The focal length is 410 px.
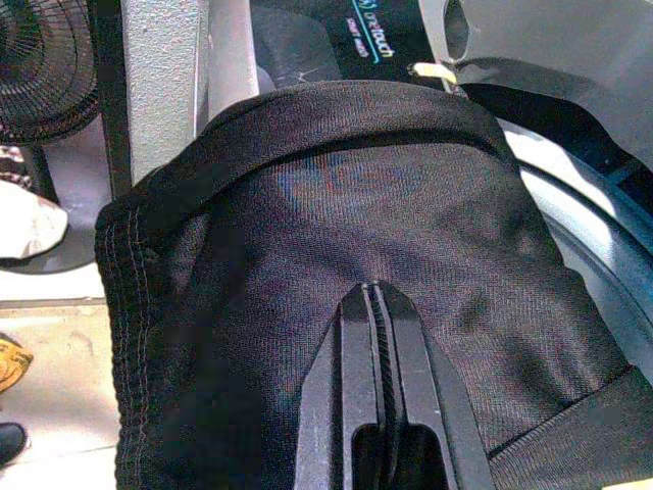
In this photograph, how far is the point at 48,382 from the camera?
0.740m

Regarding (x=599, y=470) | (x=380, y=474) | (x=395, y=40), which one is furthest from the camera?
(x=395, y=40)

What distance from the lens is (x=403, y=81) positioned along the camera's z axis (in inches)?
6.84

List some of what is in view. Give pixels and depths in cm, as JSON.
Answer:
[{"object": "black garment", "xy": [337, 234], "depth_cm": 11.8}]

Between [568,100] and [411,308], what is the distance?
343 millimetres

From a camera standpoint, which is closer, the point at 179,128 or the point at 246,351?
the point at 246,351

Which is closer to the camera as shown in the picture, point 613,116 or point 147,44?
point 613,116

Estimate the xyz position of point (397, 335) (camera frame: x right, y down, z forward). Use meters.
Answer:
(0.015, 0.020, 0.085)

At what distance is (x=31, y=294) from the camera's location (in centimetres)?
78.2

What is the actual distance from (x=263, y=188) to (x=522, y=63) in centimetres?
28.2

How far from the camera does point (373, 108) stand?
0.432ft

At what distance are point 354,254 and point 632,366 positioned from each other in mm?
85

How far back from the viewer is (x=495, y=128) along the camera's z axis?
0.155 m

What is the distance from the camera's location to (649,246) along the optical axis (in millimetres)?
353

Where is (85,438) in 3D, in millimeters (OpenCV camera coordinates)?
(-415, 345, 707)

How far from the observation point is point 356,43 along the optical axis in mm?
185

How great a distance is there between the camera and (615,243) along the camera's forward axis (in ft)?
1.214

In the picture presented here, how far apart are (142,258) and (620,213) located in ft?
1.295
